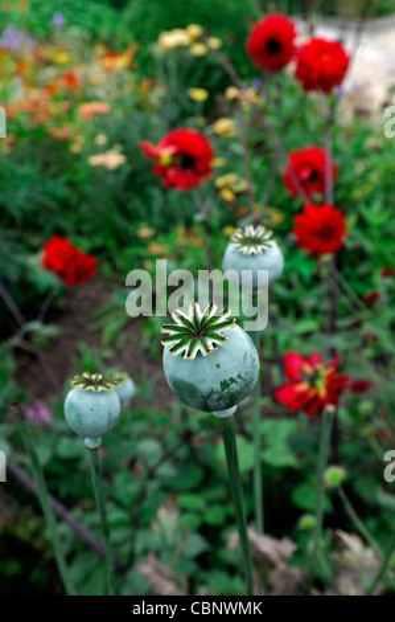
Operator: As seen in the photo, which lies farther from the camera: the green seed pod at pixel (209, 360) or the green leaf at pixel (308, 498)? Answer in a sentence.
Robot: Out of the green seed pod at pixel (209, 360) and the green leaf at pixel (308, 498), the one further from the camera is the green leaf.
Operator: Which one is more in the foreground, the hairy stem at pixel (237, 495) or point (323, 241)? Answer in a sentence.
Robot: Out of the hairy stem at pixel (237, 495) and point (323, 241), closest to the camera is the hairy stem at pixel (237, 495).
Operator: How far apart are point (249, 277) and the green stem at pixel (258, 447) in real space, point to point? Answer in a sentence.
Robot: The vector from point (249, 277) to the green stem at pixel (258, 447) has a length of 16.1 centimeters.
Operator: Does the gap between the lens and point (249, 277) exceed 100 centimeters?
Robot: No
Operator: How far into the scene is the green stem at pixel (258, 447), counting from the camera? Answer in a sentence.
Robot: From the lens, the green stem at pixel (258, 447) is about 59.1 centimeters away.
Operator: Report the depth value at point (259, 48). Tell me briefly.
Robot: Point (259, 48) sits 79.3 centimeters from the camera.
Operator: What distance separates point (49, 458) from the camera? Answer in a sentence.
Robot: The estimated depth of point (49, 458) from the camera is 73.4 centimeters.
